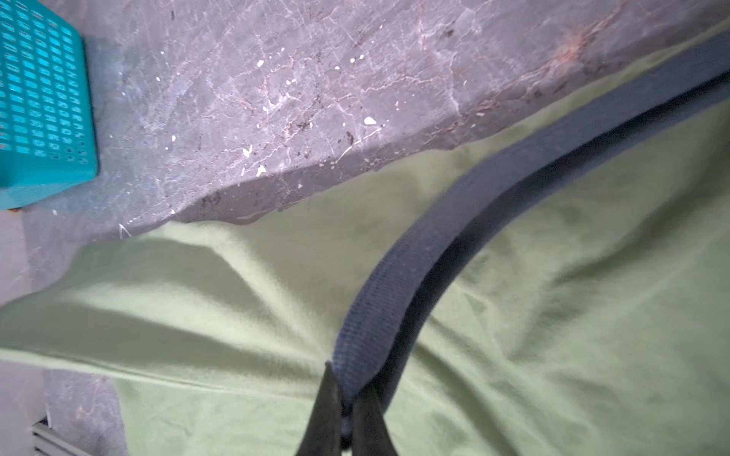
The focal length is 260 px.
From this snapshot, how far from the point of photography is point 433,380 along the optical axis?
0.561 ft

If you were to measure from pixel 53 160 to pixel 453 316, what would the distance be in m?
0.47

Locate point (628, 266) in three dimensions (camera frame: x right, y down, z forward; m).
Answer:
(0.137, 0.017, 0.125)

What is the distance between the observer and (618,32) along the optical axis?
0.14 m

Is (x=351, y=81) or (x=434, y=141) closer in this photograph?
(x=434, y=141)

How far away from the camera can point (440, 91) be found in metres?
0.17

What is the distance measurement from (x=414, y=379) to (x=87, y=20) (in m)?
0.56

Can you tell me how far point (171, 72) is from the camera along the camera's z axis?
282mm

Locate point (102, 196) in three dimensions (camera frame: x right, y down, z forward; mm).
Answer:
(-344, -42, 356)

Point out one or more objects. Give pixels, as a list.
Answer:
- teal plastic basket (39, 99)

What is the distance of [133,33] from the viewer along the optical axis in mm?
304

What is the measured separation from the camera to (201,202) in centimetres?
27.4

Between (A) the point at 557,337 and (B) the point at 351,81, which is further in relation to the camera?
(B) the point at 351,81

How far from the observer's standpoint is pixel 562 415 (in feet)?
0.47

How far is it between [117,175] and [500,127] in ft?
1.44

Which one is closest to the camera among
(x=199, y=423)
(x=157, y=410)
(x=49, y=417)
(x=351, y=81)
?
(x=351, y=81)

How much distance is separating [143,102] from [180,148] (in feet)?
0.28

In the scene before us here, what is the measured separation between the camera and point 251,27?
0.766ft
